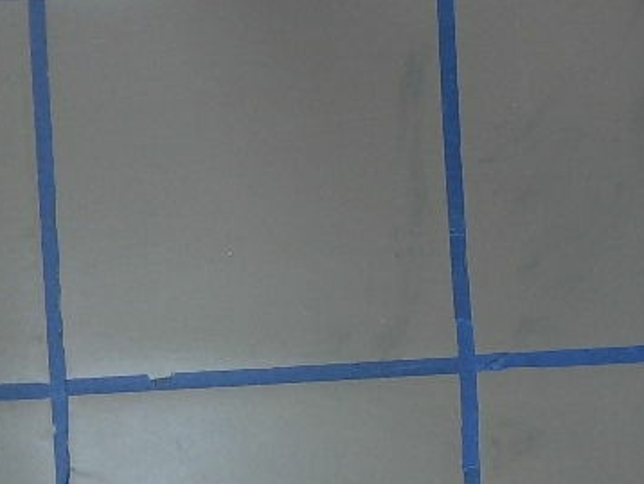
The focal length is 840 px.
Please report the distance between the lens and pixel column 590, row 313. It's 482 millimeters away.
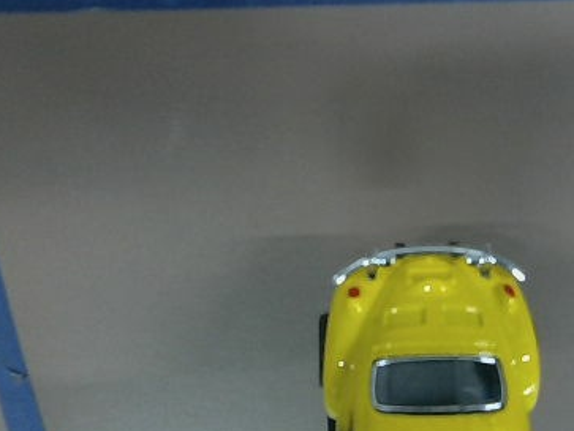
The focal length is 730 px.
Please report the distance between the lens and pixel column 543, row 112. It's 176 millimeters away.
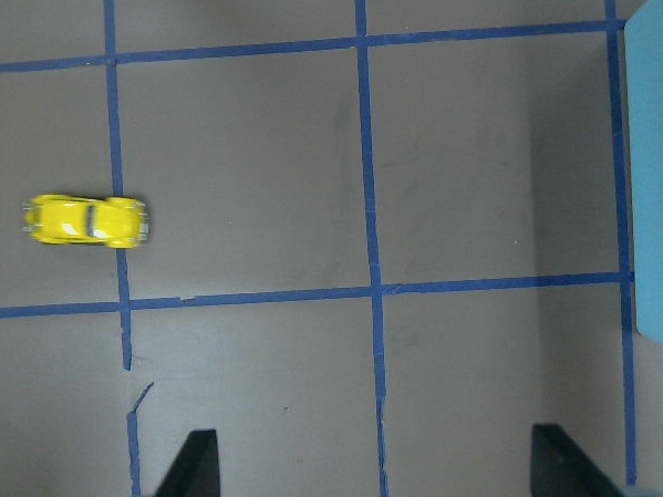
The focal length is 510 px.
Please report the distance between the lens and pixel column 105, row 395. It's 510 millimeters away.
